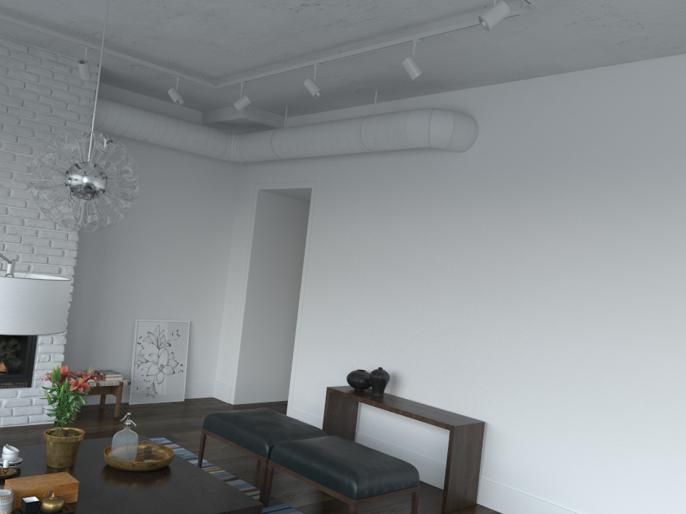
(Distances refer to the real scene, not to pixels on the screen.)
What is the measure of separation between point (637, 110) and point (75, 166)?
3.47 meters

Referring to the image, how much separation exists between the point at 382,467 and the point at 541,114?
2769mm

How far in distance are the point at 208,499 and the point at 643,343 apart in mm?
2793

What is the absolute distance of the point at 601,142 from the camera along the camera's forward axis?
4.38m

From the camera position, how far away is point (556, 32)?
3.93m

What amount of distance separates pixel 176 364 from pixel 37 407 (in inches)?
67.0

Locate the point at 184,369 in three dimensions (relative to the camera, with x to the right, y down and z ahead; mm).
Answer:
(-1763, 1245, 7138)

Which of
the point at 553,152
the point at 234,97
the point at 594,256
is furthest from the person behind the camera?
the point at 234,97

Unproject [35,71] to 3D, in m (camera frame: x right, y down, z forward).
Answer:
(-2.59, -1.56, 5.43)

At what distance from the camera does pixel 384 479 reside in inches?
151

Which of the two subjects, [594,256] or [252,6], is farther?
[594,256]

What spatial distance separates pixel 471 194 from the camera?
513 cm

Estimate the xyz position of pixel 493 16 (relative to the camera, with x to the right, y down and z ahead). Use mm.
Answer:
(739, -1186, 3155)

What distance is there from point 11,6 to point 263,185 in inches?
124

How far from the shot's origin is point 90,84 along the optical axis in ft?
18.8

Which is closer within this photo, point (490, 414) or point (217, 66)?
point (490, 414)

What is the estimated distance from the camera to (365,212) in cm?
599

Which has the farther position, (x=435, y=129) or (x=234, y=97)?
(x=234, y=97)

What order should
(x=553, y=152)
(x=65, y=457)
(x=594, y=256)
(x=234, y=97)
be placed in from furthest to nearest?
(x=234, y=97), (x=553, y=152), (x=594, y=256), (x=65, y=457)

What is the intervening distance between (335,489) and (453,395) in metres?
1.60

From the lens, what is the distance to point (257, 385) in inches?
292

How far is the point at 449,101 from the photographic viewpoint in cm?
538

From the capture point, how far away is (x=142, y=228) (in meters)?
6.78
